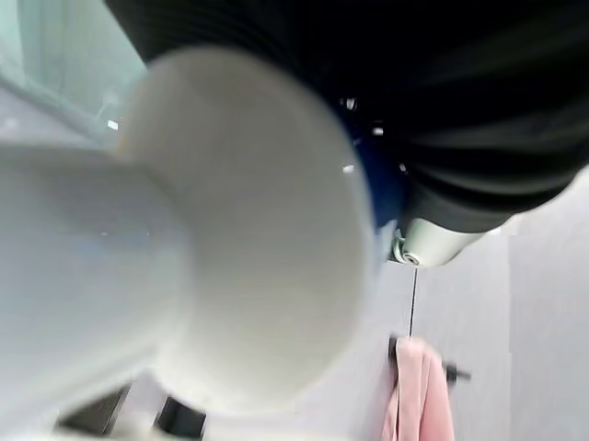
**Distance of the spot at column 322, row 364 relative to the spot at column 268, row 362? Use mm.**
14 mm

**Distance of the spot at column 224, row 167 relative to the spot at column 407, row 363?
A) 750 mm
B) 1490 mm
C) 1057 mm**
A) 750 mm

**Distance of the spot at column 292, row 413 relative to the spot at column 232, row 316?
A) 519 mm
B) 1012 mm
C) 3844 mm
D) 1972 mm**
A) 519 mm

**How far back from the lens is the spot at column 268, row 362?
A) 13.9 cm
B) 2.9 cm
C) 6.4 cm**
C) 6.4 cm

